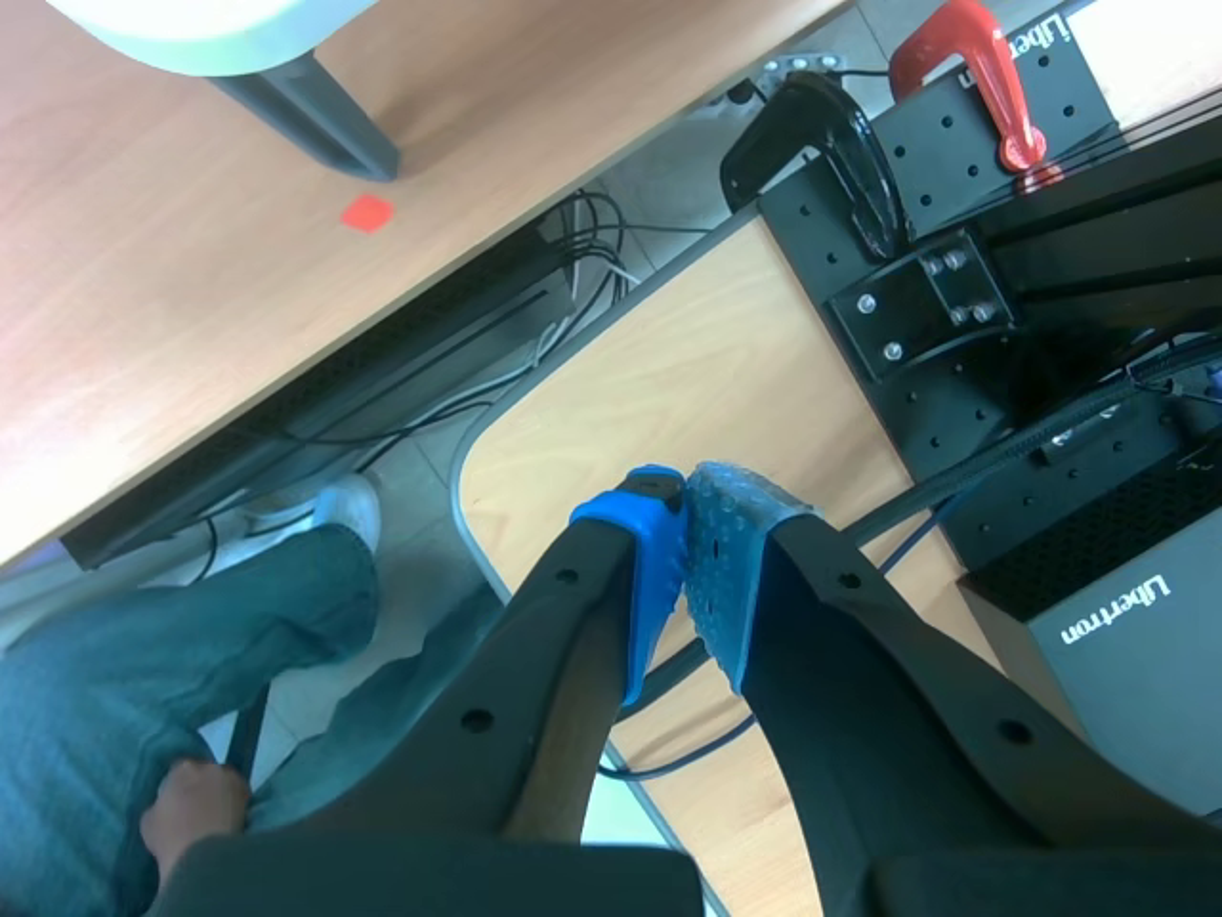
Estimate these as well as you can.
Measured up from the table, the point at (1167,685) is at 7.1 centimeters.
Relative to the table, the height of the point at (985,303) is 5.9 centimeters.
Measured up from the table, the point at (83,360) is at 0.0 centimeters.
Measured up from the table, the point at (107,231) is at 0.0 centimeters.
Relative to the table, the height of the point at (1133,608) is 7.2 centimeters.
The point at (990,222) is 8.4 centimeters above the table.
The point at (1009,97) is 2.8 centimeters above the table.
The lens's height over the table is 44.0 centimeters.
